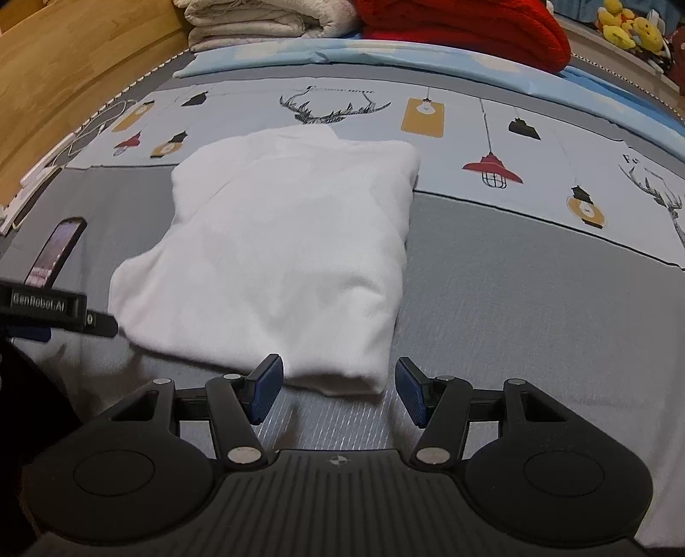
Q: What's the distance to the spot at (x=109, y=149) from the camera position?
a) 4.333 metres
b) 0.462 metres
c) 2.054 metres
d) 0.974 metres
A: b)
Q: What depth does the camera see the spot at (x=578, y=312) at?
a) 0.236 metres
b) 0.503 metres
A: a)
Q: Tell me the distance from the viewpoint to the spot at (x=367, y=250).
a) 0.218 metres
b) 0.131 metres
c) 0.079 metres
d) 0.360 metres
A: a)
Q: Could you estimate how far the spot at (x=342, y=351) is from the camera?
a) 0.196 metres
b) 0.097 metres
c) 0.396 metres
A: a)
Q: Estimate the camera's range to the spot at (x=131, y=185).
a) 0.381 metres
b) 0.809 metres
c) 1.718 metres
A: a)
